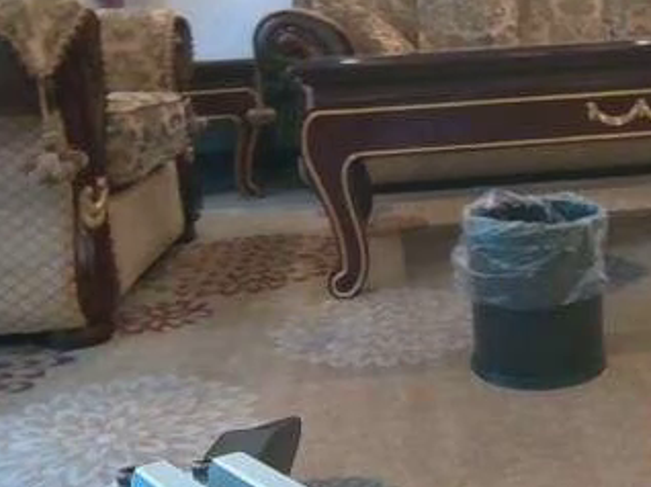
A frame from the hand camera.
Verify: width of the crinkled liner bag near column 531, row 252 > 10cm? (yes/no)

Yes.

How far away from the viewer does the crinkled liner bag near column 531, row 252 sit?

Approximately 122.2cm.

